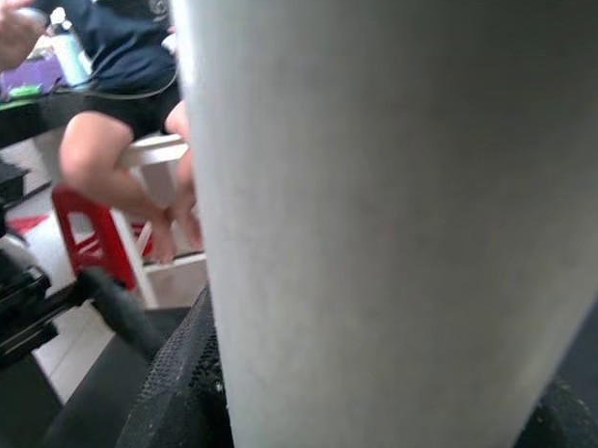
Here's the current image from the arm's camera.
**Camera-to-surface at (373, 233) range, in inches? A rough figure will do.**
About 2 inches.

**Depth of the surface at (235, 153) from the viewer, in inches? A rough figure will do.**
About 2 inches.

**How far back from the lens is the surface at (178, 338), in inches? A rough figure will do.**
About 3 inches.

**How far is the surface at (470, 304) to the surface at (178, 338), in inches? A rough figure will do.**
About 2 inches.

